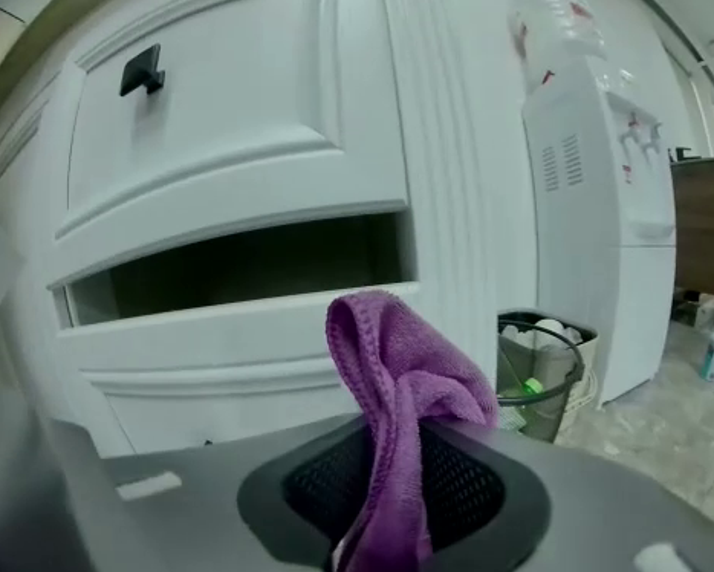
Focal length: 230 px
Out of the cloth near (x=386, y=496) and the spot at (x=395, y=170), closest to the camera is the cloth near (x=386, y=496).
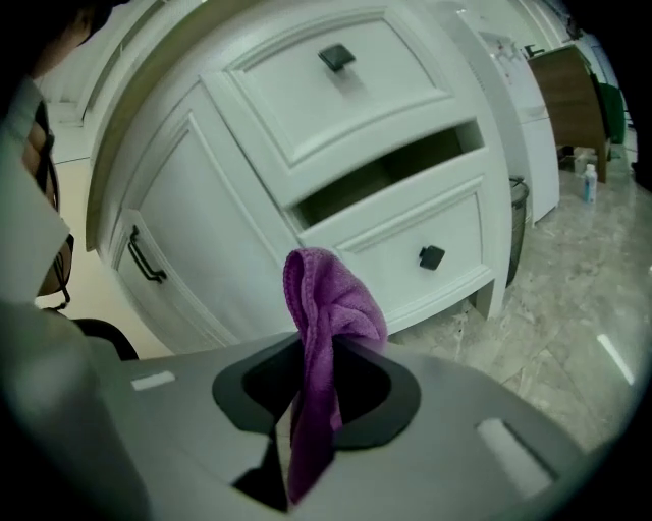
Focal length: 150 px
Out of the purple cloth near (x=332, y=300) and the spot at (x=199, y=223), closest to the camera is the purple cloth near (x=332, y=300).
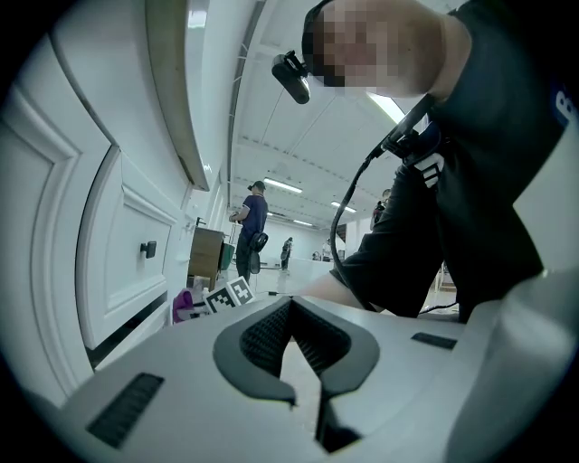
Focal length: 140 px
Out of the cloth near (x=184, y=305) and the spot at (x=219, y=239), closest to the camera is the cloth near (x=184, y=305).
